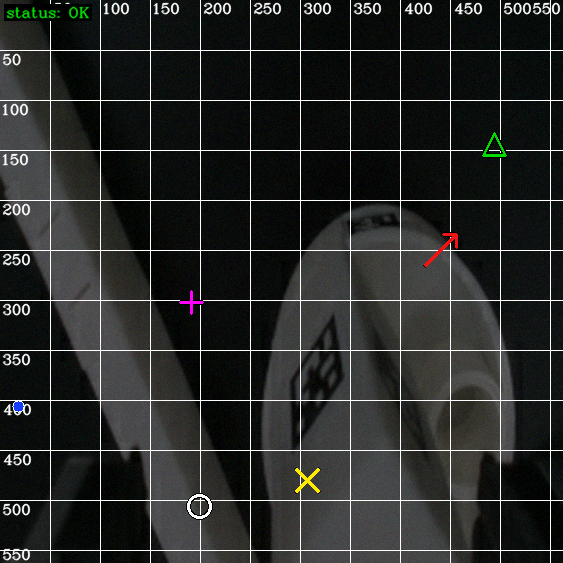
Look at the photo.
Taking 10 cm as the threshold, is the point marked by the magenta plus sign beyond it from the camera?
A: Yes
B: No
A
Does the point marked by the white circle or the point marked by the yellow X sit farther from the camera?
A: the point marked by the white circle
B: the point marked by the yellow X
A
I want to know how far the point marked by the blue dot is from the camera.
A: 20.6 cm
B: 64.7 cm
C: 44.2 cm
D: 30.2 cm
A
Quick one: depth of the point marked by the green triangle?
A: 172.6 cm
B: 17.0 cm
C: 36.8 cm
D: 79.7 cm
B
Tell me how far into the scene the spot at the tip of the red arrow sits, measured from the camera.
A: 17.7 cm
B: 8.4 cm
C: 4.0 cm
A
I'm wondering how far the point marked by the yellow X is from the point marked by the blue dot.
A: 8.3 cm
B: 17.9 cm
B
